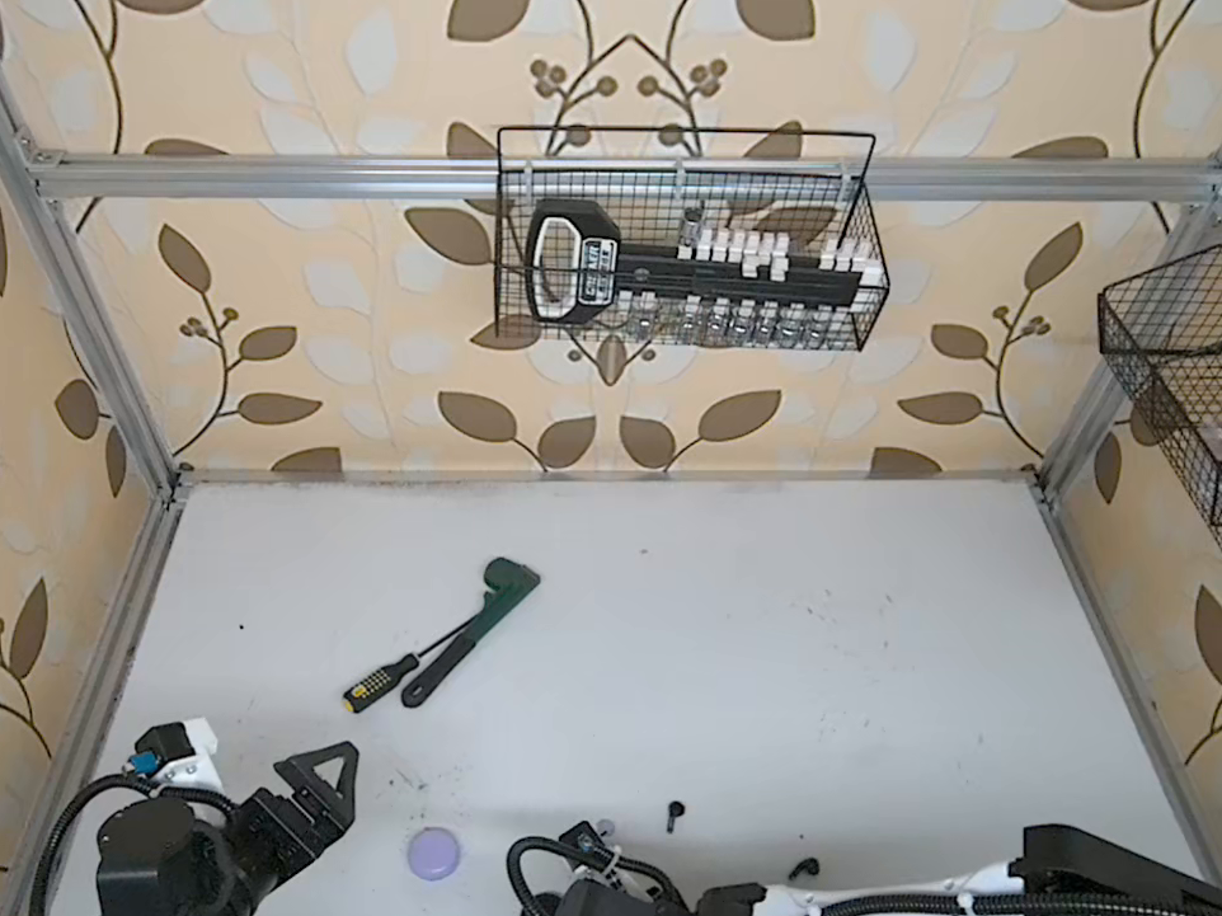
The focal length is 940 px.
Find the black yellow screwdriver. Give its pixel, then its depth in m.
(380, 680), 1.008 m
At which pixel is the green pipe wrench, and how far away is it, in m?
(511, 583), 1.097 m
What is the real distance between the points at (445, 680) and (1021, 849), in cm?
65.7
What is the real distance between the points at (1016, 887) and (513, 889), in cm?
31.8
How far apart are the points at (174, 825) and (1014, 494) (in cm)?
108.6
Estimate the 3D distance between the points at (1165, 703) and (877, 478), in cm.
42.5
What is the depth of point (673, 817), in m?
0.926
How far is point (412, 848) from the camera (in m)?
0.904
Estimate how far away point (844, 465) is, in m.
1.244
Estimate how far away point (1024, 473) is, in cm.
125.3
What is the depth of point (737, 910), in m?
0.610
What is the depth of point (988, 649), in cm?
105.7
